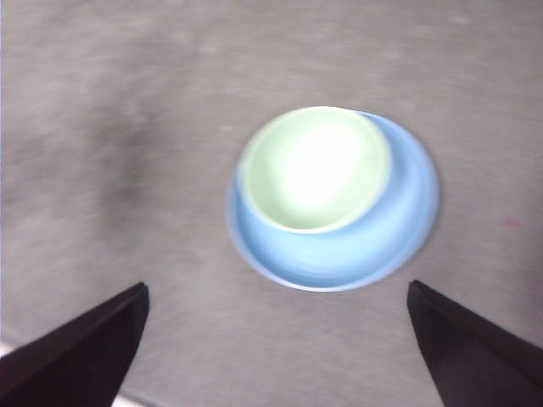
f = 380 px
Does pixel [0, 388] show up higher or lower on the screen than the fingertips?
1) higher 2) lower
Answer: 2)
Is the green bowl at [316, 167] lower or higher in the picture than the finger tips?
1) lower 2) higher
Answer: 2)
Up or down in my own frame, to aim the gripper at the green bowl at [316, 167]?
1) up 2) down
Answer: 2)
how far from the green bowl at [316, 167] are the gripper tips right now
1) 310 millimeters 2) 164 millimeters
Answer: 1)
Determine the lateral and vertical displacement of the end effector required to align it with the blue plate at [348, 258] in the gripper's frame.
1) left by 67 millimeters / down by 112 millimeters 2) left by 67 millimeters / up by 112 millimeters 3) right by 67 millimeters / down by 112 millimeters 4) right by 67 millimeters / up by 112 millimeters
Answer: 3)
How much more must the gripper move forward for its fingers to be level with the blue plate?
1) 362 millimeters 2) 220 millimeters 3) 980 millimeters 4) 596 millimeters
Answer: 2)
